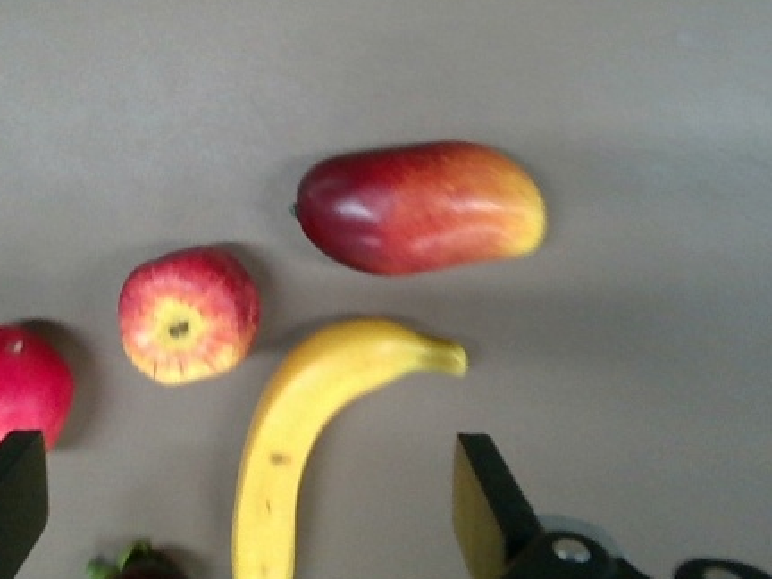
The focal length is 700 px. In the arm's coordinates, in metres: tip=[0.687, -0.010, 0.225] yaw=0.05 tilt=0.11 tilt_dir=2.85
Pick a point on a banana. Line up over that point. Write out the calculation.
Banana: pixel (349, 358)
Spot straight below the gripper: (317, 299)
Gap right in the image ≈ 0.019 m
Gap up in the image ≈ -0.025 m
Image right, in the arm's axes = (cos(yaw), sin(yaw)) = (cos(0.05), sin(0.05)) = (0.999, 0.050)
Image up, in the arm's axes = (-sin(yaw), cos(yaw)) = (-0.050, 0.999)
Move = gap right × image right + gap up × image up = 0.019 × (0.999, 0.050) + (-0.025) × (-0.050, 0.999) = (0.020, -0.024) m
New position = tip + move = (0.687, -0.010) + (0.020, -0.024) = (0.707, -0.034) m
Distance to move = √(0.020² + (-0.024)²) = 0.031 m
Lined up to begin with (within 0.02 m)? 0.031 ≥ 0.02, so no
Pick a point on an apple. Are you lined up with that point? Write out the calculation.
Apple: pixel (190, 301)
Spot straight below the gripper: (317, 299)
Gap right in the image ≈ -0.057 m
Gap up in the image ≈ 0.010 m
Image right, in the arm's axes = (cos(yaw), sin(yaw)) = (cos(0.05), sin(0.05)) = (0.999, 0.050)
Image up, in the arm's axes = (-sin(yaw), cos(yaw)) = (-0.050, 0.999)
Move = gap right × image right + gap up × image up = -0.057 × (0.999, 0.050) + 0.010 × (-0.050, 0.999) = (-0.057, 0.007) m
New position = tip + move = (0.687, -0.010) + (-0.057, 0.007) = (0.630, -0.003) m
Distance to move = √((-0.057)² + 0.007²) = 0.057 m
Lined up (within 0.02 m)? 0.057 ≥ 0.02, so no
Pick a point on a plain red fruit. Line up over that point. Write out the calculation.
Plain red fruit: pixel (424, 206)
Spot straight below the gripper: (317, 299)
Gap right in the image ≈ 0.055 m
Gap up in the image ≈ 0.054 m
Image right, in the arm's axes = (cos(yaw), sin(yaw)) = (cos(0.05), sin(0.05)) = (0.999, 0.050)
Image up, in the arm's axes = (-sin(yaw), cos(yaw)) = (-0.050, 0.999)
Move = gap right × image right + gap up × image up = 0.055 × (0.999, 0.050) + 0.054 × (-0.050, 0.999) = (0.052, 0.057) m
New position = tip + move = (0.687, -0.010) + (0.052, 0.057) = (0.739, 0.047) m
Distance to move = √(0.052² + 0.057²) = 0.077 m
Lined up to begin with (within 0.02 m)? 0.077 ≥ 0.02, so no
